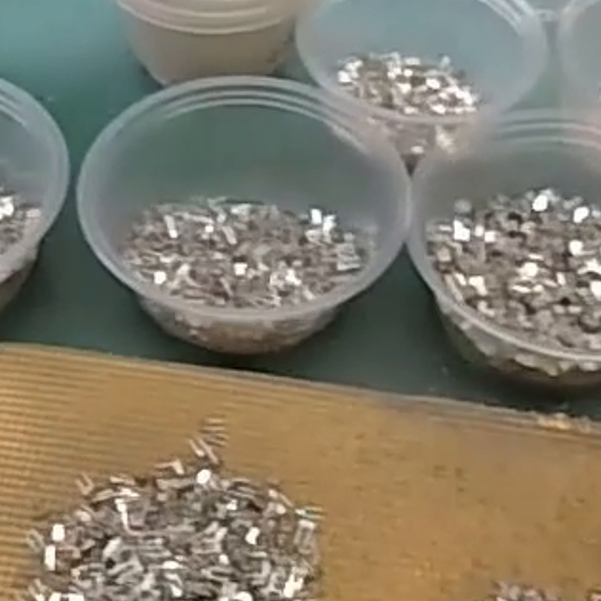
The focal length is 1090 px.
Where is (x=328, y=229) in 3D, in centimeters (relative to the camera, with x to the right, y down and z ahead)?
(1.2, -3.3, 50.8)

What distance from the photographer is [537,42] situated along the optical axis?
536mm

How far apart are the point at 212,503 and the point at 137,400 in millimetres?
63

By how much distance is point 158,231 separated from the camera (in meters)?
0.491

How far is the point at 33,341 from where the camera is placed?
47.2 centimetres

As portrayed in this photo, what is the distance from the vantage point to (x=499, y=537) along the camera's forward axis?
0.429 metres

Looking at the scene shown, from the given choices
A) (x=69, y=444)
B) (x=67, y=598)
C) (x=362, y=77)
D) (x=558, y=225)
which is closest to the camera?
(x=67, y=598)

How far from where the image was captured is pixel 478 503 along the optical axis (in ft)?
1.436

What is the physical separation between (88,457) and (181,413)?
0.145 feet

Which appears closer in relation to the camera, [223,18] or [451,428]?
[451,428]

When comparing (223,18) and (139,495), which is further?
(223,18)

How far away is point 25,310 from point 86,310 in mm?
27

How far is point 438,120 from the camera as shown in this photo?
0.558 m

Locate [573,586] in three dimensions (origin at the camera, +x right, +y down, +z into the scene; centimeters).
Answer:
(10.3, 10.8, 41.6)

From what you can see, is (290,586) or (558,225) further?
(558,225)

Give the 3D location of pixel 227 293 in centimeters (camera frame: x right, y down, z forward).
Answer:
(-3.1, -0.3, 46.0)

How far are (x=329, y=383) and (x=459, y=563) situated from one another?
9.5 centimetres

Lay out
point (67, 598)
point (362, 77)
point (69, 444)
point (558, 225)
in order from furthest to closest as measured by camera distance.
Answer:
point (362, 77), point (558, 225), point (69, 444), point (67, 598)

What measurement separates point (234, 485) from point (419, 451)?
79 millimetres

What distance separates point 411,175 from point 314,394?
10.1cm

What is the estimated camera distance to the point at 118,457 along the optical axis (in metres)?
0.436

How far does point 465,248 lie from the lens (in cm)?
49.2

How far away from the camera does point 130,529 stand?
1.322 ft
